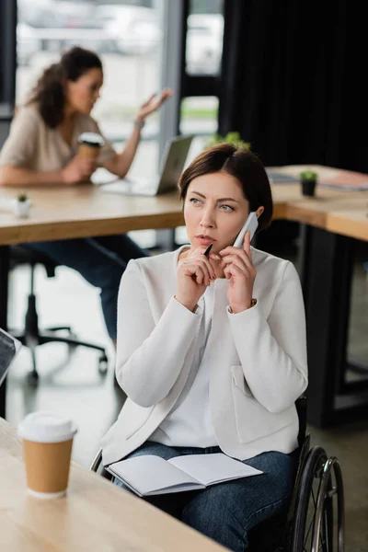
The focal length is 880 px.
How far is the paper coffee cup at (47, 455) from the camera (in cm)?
130.9
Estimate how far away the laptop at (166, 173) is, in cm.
367.4
